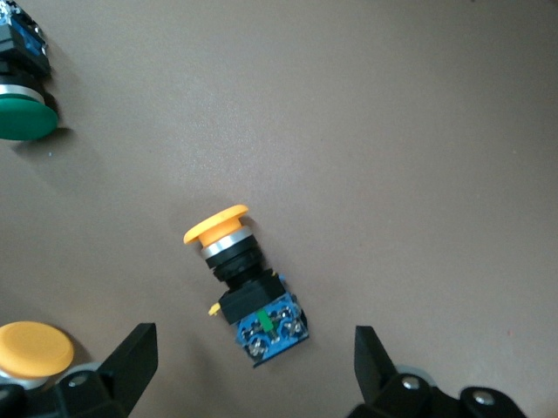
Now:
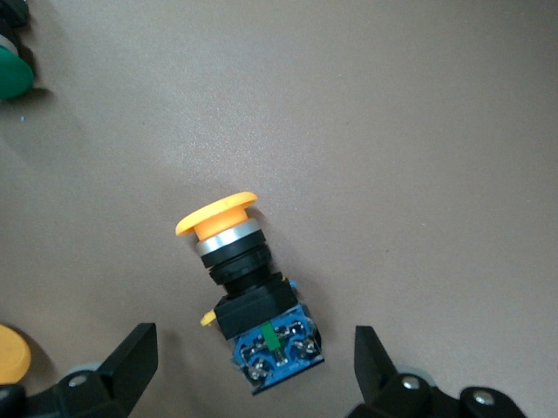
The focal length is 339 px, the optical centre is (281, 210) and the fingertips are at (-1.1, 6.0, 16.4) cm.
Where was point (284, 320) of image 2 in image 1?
[275, 306]
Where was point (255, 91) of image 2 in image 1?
[242, 118]
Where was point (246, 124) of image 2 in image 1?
[236, 147]
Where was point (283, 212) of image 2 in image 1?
[272, 218]
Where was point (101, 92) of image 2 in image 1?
[113, 127]
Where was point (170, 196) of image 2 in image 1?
[177, 211]
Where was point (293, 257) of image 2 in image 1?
[282, 255]
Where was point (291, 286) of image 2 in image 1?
[280, 279]
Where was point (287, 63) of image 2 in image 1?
[268, 91]
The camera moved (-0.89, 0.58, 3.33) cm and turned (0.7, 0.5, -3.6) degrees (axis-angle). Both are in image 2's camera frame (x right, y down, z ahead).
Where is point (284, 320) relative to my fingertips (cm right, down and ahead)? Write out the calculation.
Same point in image 1: (275, 306)
Lens distortion: small
Corrected for the turn = (275, 306) rotated by (-0.7, -0.5, 3.6) degrees = (266, 310)
Parallax in x = 266 − 284 = -18 px
Pixels from centre = 266 − 281 = -15 px
Depth = (focal length × move right − pixels from centre × move ahead) / parallax = (339 × (-0.89) − (-15) × 3.33) / (-18) = (-301.71 − (-49.95)) / (-18) = -251.76 / (-18) = 14.0 cm
Right of the camera = (x − centre x) × depth / focal length = (284 − 281) × 14.0 / 339 = 0.1 cm
Down from the camera = (y − centre y) × depth / focal length = (320 − 210) × 14.0 / 339 = 4.5 cm
Offset = (right, down, depth) − fingertips = (0.1, 4.5, 14.0) − (-1.1, 6.0, 16.4) = (1.2, -1.5, -2.4) cm
Between the fingers? maybe
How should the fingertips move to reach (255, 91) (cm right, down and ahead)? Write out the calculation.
Same point in image 1: (242, 118)
Lens distortion: small
Corrected for the turn = (242, 118) rotated by (-0.7, -0.5, 3.6) degrees = (245, 120)
Parallax in y = 120 − 91 = 29 px
Pixels from centre = 120 − 210 = -90 px
Depth = (focal length × move down − pixels from centre × move ahead) / parallax = (339 × 0.58 − (-90) × 3.33) / 29 = (196.62 − (-299.7)) / 29 = 496.32 / 29 = 17.1 cm
Right of the camera = (x − centre x) × depth / focal length = (255 − 281) × 17.1 / 339 = -1.3 cm
Down from the camera = (y − centre y) × depth / focal length = (91 − 210) × 17.1 / 339 = -6.0 cm
Offset = (right, down, depth) − fingertips = (-1.3, -6.0, 17.1) − (-1.1, 6.0, 16.4) = (-0.2, -12.0, 0.7) cm
Between the fingers? no
